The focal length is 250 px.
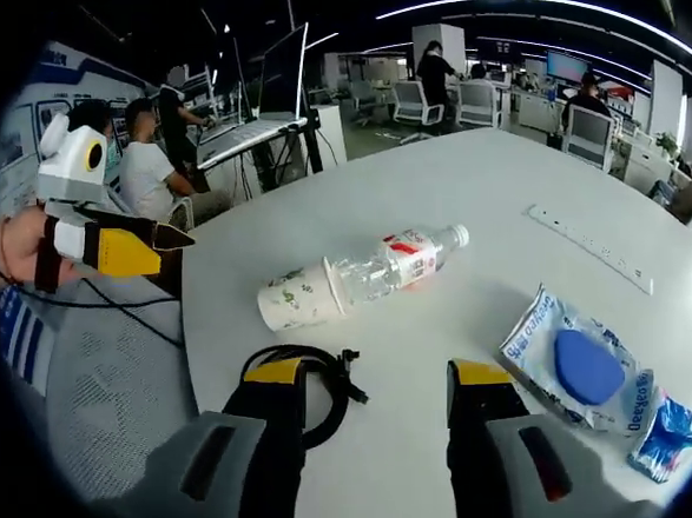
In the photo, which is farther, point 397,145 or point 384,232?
point 397,145

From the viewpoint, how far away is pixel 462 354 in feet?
0.69

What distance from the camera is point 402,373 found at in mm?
212

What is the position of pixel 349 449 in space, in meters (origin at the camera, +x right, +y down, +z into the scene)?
(-0.002, 0.162, 0.165)

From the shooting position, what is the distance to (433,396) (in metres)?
0.19

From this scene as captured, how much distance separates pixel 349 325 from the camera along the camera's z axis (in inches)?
10.39

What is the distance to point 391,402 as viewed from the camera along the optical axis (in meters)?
0.19

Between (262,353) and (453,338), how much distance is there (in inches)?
7.63

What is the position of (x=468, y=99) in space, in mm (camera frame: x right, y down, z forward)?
(1339, -1807, 2121)

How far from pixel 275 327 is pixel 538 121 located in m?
5.61

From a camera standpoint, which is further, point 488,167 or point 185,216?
point 185,216

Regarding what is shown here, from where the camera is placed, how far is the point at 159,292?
30.3cm

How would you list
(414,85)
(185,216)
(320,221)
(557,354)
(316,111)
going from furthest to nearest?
(414,85)
(185,216)
(316,111)
(320,221)
(557,354)

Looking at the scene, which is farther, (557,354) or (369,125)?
(369,125)

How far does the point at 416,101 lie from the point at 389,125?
5.047ft

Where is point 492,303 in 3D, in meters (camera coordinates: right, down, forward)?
(0.166, 0.053, 0.247)

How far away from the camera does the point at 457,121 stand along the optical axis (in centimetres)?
235.7

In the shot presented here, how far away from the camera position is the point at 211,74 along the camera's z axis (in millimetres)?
3122

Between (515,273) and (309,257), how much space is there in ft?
0.95

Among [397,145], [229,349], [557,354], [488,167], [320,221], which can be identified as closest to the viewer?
[557,354]

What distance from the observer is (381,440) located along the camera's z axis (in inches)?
6.57

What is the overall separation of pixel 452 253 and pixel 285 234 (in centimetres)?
26.9

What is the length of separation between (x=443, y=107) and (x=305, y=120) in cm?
290.0
